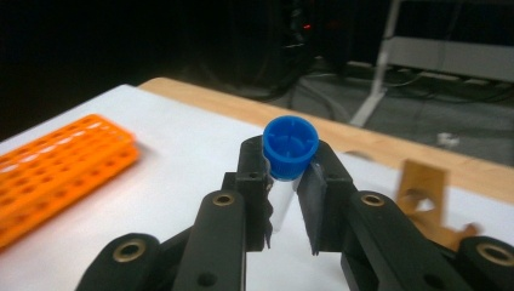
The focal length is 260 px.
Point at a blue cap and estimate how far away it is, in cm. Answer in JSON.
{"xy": [290, 136], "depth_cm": 9.2}
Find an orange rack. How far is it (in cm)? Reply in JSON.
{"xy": [56, 167], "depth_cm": 32.7}
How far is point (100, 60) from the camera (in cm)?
117.1
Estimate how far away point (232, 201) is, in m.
0.069
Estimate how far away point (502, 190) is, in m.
0.334
